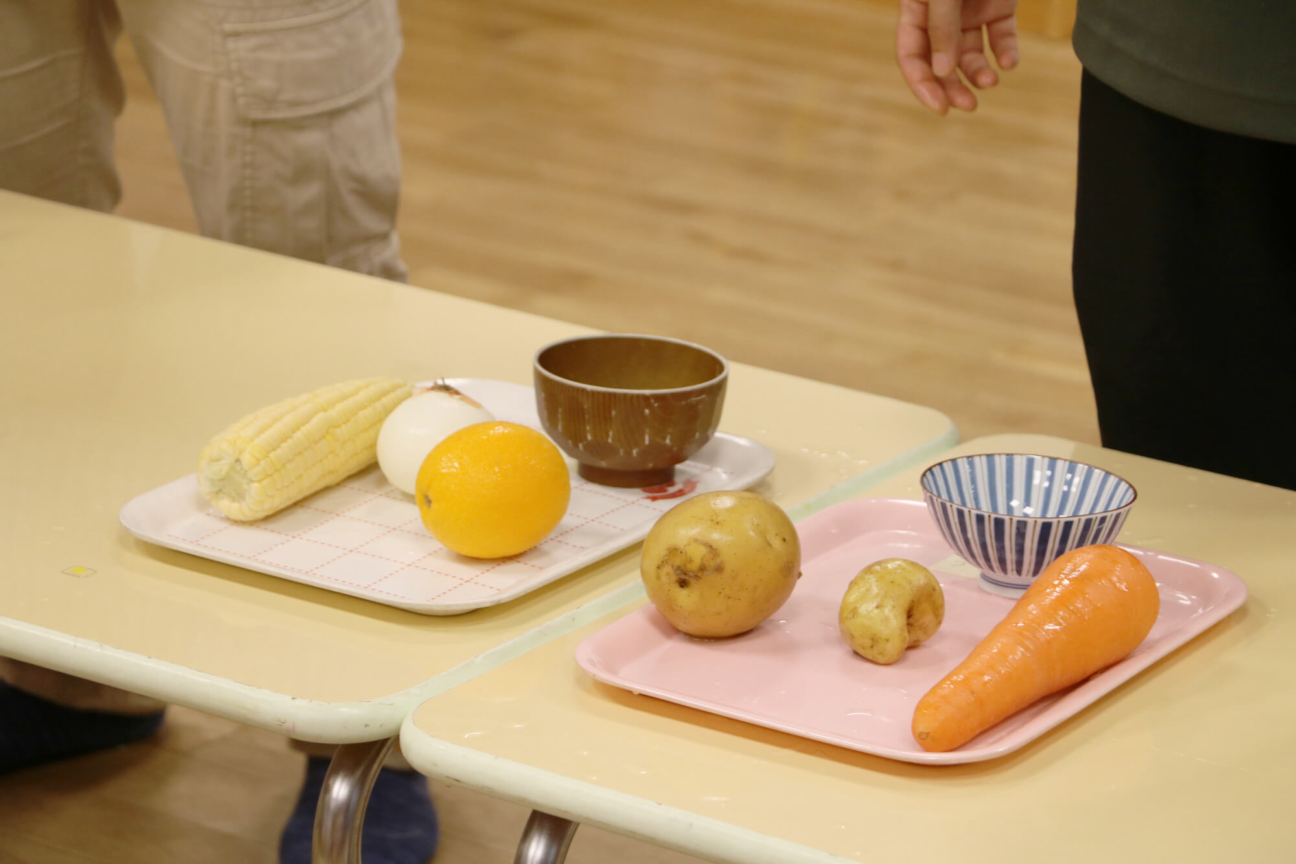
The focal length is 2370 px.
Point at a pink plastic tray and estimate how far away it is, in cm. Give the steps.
Location: (851, 685)
Endpoints: (582, 664), (1245, 597)
Span in the image = √((1245 - 582)² + (664 - 597)²) = 666 px
Actual span ≈ 36.2 cm
Depth = focal length × actual span / span in the image = 2370 × 36.2 / 666 = 128.8 cm
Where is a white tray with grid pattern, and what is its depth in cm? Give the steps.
Location: (400, 545)
Endpoints: (136, 535), (768, 472)
Span in the image = √((768 - 136)² + (535 - 472)²) = 635 px
Actual span ≈ 37.5 cm
Depth = focal length × actual span / span in the image = 2370 × 37.5 / 635 = 140.0 cm
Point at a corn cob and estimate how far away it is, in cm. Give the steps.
Location: (297, 448)
Endpoints: (203, 494), (411, 388)
Span in the image = √((411 - 203)² + (494 - 388)²) = 233 px
Actual span ≈ 14.0 cm
Depth = focal length × actual span / span in the image = 2370 × 14.0 / 233 = 142.4 cm
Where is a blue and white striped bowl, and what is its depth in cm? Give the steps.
Location: (1022, 513)
Endpoints: (932, 513), (1131, 505)
Span in the image = √((1131 - 932)² + (513 - 505)²) = 199 px
Actual span ≈ 11.7 cm
Depth = focal length × actual span / span in the image = 2370 × 11.7 / 199 = 139.3 cm
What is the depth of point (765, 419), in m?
1.631
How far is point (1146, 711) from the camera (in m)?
1.258
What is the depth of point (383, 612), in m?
1.332
